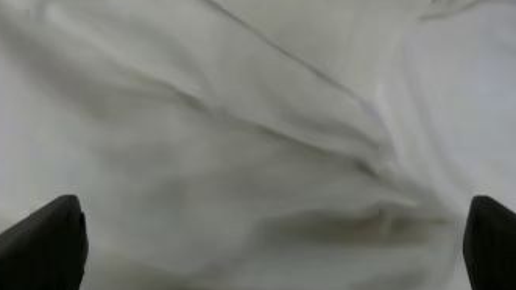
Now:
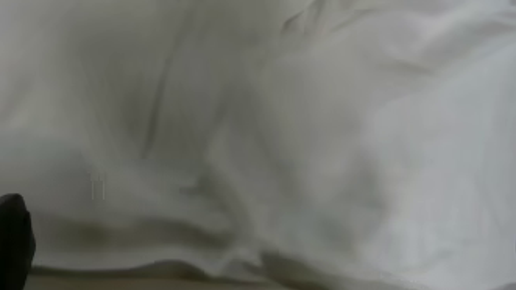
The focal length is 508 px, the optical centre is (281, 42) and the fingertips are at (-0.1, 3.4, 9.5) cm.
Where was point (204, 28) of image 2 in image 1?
out of view
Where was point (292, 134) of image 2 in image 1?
[430, 87]
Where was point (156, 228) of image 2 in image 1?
[342, 128]
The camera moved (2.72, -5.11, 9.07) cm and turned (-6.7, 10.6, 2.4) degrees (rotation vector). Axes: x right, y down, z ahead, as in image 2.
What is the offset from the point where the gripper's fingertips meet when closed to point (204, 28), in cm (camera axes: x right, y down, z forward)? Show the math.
Same point in image 1: out of view, so can't triangulate
Estimated depth ~ 16.6 cm
Right of the camera = (x - centre x) * depth / focal length = (204 - 281) * 16.6 / 508 = -2.5 cm
Down from the camera = (y - centre y) * depth / focal length = (28 - 42) * 16.6 / 508 = -0.5 cm
Offset = (right, down, depth) - fingertips = (-2.5, -0.5, 16.6) - (-0.1, 3.4, 9.5) = (-2.4, -3.9, 7.1) cm
Between the fingers? no
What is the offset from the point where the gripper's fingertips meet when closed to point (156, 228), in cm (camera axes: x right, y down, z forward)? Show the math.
Same point in image 1: (342, 128)
Lens distortion: small
Corrected for the turn = (342, 128) rotated by (6.7, -10.6, -2.4) degrees = (250, 67)
Disparity in y = 67 - 228 = -161 px
Pixels from centre = 67 - 42 = 25 px
Depth = (focal length * move down - pixels from centre * move ahead) / disparity = (508 * (-5.11) - 25 * 9.07) / (-161) = (-2595.88 - 226.75) / (-161) = -2822.63 / (-161) = 17.5 cm
Right of the camera = (x - centre x) * depth / focal length = (156 - 281) * 17.5 / 508 = -4.3 cm
Down from the camera = (y - centre y) * depth / focal length = (228 - 42) * 17.5 / 508 = 6.4 cm
Offset = (right, down, depth) - fingertips = (-4.3, 6.4, 17.5) - (-0.1, 3.4, 9.5) = (-4.2, 3.0, 8.0) cm
Between the fingers? no
